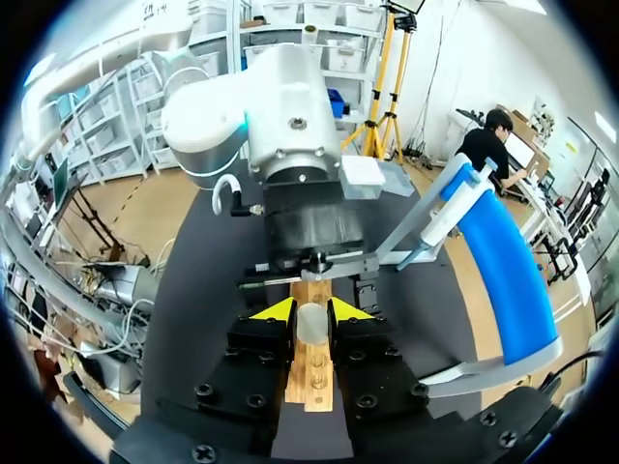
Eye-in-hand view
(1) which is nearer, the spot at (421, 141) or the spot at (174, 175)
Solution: spot at (174, 175)
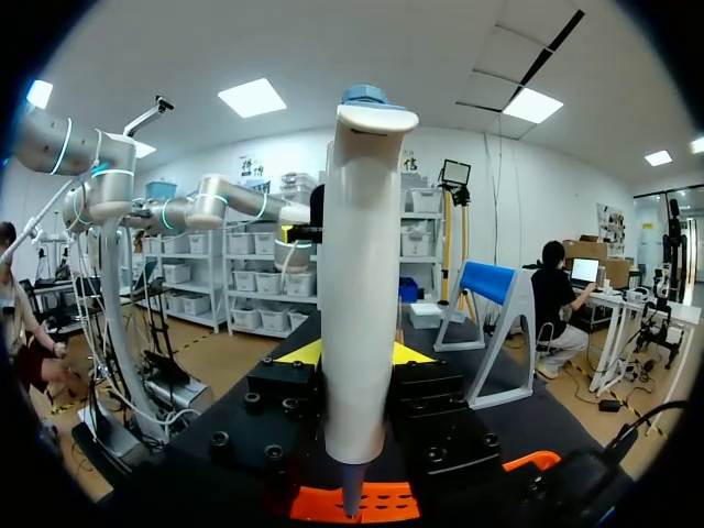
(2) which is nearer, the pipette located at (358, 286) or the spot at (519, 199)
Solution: pipette located at (358, 286)
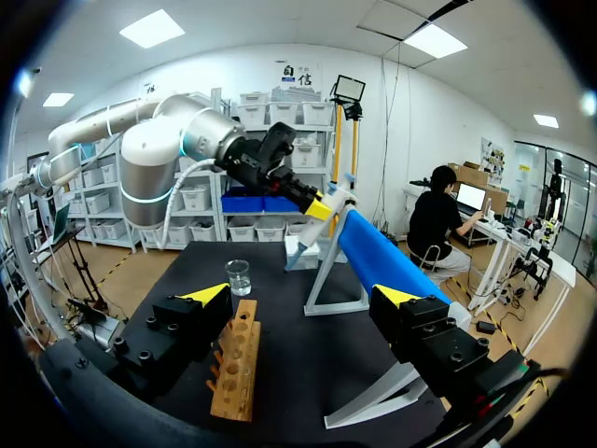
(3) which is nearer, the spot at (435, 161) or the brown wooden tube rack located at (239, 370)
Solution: brown wooden tube rack located at (239, 370)
